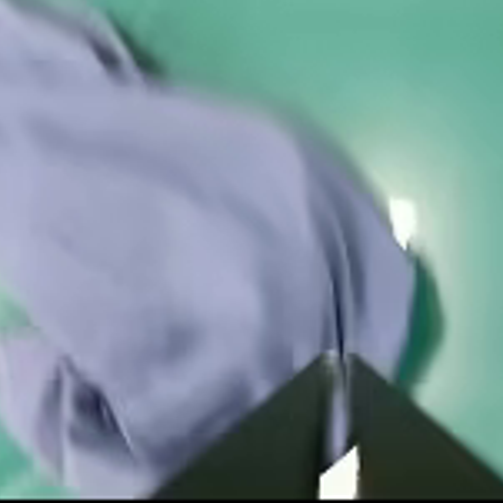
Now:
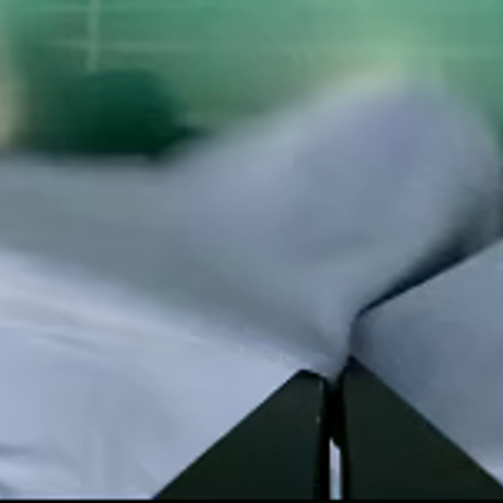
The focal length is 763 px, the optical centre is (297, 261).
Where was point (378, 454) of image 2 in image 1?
on the gripper
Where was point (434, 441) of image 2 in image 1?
on the gripper
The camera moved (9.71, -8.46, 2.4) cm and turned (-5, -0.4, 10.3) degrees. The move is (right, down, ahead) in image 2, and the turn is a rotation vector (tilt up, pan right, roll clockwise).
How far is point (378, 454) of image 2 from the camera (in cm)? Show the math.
In image 1: it moves with the camera, so can't triangulate
Depth by eye ≈ 11.6 cm
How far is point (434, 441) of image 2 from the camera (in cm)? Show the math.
In image 1: it moves with the camera, so can't triangulate
Depth by eye ≈ 12.0 cm
